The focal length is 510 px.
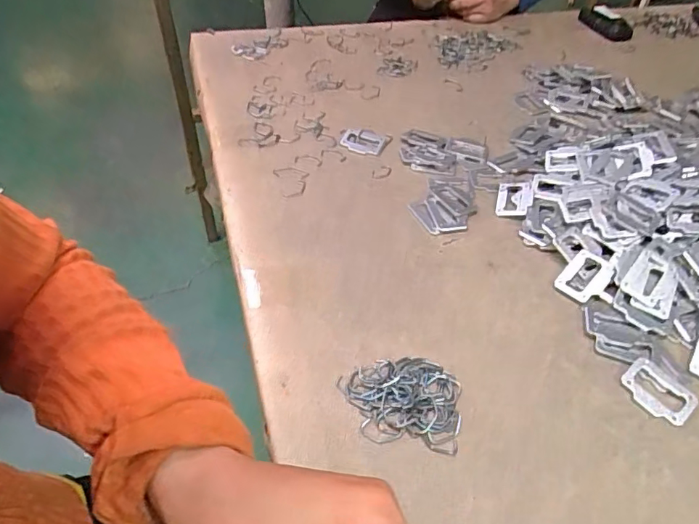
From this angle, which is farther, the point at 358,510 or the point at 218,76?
the point at 218,76

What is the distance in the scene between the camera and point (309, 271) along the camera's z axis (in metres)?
0.486

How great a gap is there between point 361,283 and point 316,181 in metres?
0.166

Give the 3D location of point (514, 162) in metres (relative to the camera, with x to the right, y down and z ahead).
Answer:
(0.206, -0.125, 0.631)

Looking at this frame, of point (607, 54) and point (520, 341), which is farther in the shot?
point (607, 54)

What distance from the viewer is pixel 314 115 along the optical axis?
0.667 m

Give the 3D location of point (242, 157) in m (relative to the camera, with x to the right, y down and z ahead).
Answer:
(-0.127, -0.124, 0.611)

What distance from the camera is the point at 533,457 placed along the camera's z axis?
36.4 centimetres

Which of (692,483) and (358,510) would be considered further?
(692,483)

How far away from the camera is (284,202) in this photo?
55.8cm

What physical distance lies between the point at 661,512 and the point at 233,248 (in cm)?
40.1

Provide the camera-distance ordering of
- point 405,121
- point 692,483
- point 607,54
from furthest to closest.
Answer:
point 607,54 > point 405,121 > point 692,483

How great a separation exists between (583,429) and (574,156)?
34.7 cm

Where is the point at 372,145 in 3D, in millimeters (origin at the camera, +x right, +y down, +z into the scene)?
(29, -144, 629)

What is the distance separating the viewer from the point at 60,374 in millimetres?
258

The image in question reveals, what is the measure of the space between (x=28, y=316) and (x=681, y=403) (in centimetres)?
45.7

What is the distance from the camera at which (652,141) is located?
1.870 ft

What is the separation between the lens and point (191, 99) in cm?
130.4

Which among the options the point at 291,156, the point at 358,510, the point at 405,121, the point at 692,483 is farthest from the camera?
the point at 405,121

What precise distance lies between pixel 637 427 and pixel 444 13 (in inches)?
35.05

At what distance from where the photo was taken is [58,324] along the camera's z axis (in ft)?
0.910

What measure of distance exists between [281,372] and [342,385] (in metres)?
0.048

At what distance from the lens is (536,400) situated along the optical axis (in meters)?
0.395
